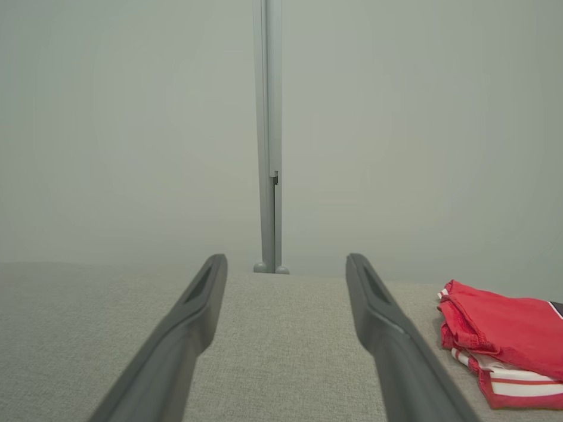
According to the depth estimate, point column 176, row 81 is 75.3 centimeters from the camera.
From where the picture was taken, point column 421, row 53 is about 64.2 centimeters away.
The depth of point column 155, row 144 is 80.2 centimeters.
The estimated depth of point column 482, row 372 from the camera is 25.6 centimeters.
